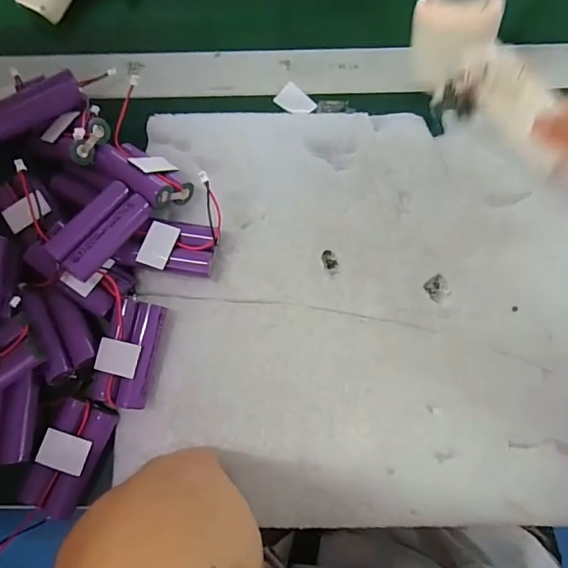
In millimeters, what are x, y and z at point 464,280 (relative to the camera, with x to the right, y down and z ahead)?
(124, -3, 328)

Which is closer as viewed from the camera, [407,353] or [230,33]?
[407,353]

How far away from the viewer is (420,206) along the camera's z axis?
33.7 cm

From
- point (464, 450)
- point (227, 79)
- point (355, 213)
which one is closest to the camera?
point (464, 450)

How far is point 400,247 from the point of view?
0.333 m

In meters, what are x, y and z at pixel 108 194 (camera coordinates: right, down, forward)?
(-0.116, -0.060, 0.310)

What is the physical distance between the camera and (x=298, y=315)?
32.2cm

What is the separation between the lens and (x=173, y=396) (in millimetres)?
312

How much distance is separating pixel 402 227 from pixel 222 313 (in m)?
0.139

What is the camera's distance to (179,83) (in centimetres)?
37.2

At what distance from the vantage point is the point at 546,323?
318 mm

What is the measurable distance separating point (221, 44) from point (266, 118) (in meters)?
0.210

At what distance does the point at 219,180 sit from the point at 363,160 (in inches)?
4.18

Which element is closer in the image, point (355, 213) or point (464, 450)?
point (464, 450)

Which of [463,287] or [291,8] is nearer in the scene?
[463,287]

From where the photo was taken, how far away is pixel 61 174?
0.344 meters

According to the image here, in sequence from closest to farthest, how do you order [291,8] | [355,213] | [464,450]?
[464,450], [355,213], [291,8]

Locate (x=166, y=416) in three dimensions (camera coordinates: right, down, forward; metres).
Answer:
(-0.076, 0.085, 0.310)

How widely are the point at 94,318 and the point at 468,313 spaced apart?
25.2cm

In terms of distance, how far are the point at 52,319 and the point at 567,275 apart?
34.6 centimetres

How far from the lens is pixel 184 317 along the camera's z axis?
320 mm

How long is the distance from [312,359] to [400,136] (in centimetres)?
17.7

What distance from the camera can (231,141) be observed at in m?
0.354
